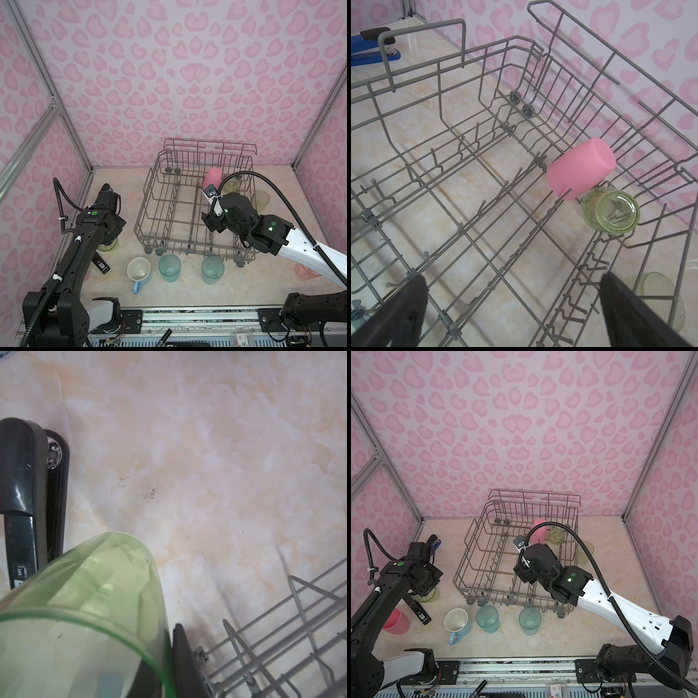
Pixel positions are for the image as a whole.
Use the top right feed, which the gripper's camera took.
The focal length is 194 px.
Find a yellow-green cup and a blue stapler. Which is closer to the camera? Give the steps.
Yellow-green cup: pixel (610, 210), depth: about 31.5 cm
Blue stapler: pixel (362, 51), depth: about 45.0 cm
Comparison: 31.5 < 45.0
Closer to the camera: yellow-green cup
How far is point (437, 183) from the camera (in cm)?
37.6
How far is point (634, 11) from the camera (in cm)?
37.0
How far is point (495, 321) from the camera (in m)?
0.308
